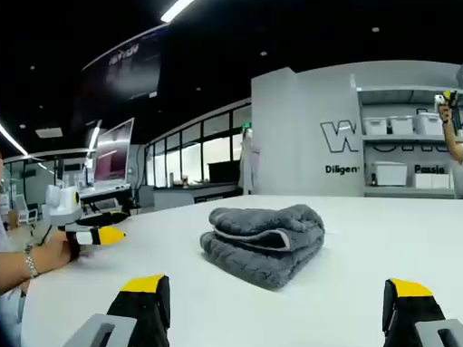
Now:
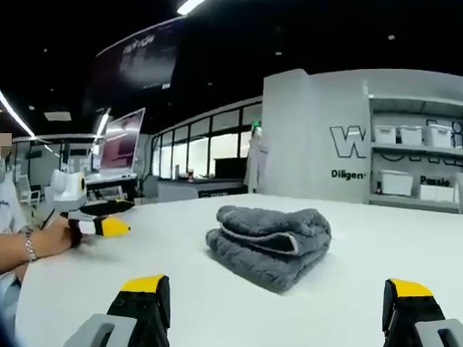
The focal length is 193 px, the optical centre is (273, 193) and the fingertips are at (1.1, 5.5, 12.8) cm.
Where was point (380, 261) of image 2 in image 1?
[376, 252]
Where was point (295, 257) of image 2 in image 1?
[287, 253]
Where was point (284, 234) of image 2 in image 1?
[275, 231]
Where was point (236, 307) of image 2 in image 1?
[234, 305]
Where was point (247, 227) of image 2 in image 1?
[239, 227]
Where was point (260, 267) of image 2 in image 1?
[253, 266]
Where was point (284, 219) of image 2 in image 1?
[274, 216]
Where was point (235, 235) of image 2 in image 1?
[227, 236]
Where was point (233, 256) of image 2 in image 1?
[227, 257]
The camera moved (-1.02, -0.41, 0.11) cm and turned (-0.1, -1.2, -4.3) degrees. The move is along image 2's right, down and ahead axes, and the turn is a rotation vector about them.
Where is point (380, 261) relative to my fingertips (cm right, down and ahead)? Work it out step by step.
In image 1: (376, 252)
Lens distortion: too large to triangulate
Depth by eye ≈ 28.5 cm
Right of the camera ≈ 18.7 cm
Down from the camera ≈ 11.9 cm
From the fingertips = (right, down, depth) - fingertips = (18.7, 11.9, 28.5) - (1.1, 5.5, 12.8) = (17.6, 6.4, 15.7) cm
Between the fingers? no
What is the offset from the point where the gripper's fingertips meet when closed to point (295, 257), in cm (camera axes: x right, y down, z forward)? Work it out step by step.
In image 1: (287, 253)
Lens distortion: small
Without the rotation = (287, 253) rotated by (0.1, 1.2, 4.3) degrees = (287, 254)
Parallax in x = 287 - 295 = -8 px, too small to triangulate
Depth by eye ≈ 23.5 cm
Right of the camera ≈ 2.9 cm
Down from the camera ≈ 8.2 cm
From the fingertips = (right, down, depth) - fingertips = (2.9, 8.2, 23.5) - (1.1, 5.5, 12.8) = (1.8, 2.7, 10.7) cm
Between the fingers? no
